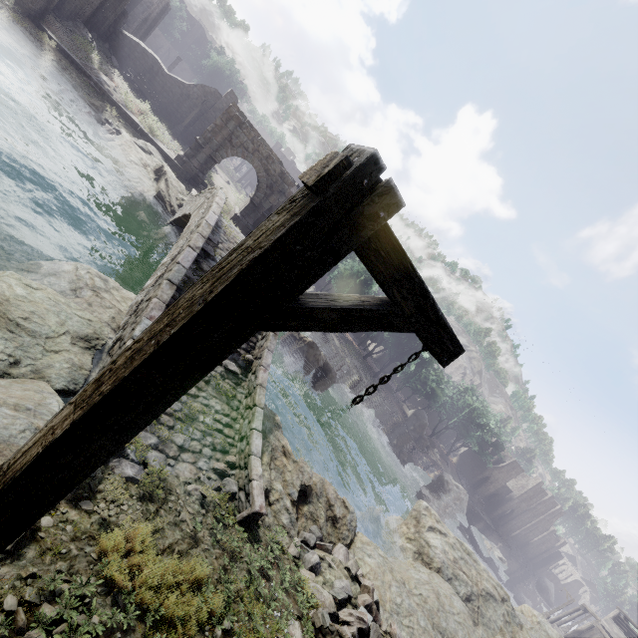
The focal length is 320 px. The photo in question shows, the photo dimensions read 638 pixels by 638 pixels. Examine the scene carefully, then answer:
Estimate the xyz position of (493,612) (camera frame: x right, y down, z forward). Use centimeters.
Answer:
(816, 1370, 1488)

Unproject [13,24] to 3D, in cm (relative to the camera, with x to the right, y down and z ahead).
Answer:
(-1615, -1557, 1686)

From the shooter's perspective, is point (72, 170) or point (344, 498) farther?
point (72, 170)

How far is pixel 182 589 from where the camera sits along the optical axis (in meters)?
4.67

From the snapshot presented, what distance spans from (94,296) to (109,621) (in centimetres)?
706

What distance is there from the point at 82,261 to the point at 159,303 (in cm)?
554

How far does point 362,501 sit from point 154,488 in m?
16.4

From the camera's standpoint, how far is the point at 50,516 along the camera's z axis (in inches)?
169

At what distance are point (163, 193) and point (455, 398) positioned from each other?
53.1 metres

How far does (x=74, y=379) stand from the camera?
6.15m

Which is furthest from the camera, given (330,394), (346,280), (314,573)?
(346,280)

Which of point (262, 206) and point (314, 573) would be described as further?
point (262, 206)

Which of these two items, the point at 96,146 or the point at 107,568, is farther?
the point at 96,146

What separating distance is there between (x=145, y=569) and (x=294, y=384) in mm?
17101

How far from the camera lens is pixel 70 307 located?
729cm

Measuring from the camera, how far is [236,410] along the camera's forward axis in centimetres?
932

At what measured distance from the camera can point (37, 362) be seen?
227 inches

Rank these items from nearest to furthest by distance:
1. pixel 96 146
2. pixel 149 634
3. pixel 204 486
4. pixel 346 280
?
pixel 149 634
pixel 204 486
pixel 96 146
pixel 346 280

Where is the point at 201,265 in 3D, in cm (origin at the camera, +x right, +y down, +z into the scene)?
(-378, -172, 1029)

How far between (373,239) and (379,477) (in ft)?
88.5

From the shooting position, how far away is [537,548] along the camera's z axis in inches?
2756

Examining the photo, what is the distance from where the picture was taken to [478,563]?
1634cm

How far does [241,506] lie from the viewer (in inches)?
283
